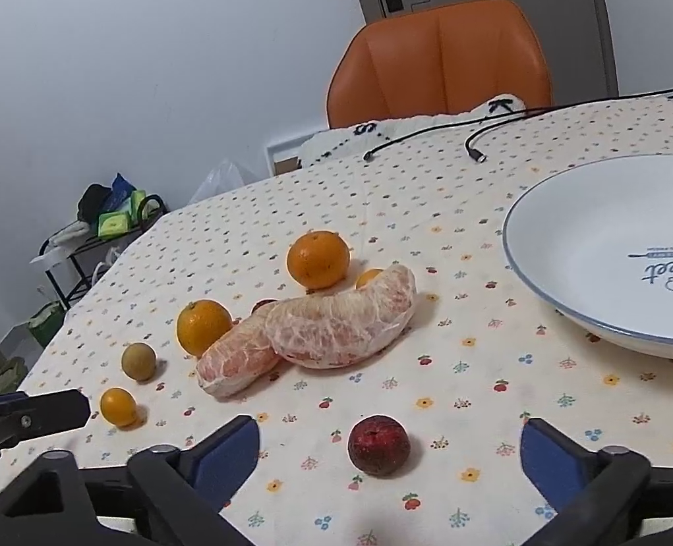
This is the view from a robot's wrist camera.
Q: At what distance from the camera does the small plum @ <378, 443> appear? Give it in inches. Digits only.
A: 7.6
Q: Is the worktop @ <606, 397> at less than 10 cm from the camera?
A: no
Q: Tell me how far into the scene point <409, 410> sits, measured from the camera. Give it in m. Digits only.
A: 0.227
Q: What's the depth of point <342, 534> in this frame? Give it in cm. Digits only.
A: 17.9
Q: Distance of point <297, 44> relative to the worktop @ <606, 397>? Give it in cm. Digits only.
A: 175.7
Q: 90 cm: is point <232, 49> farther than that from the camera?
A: yes
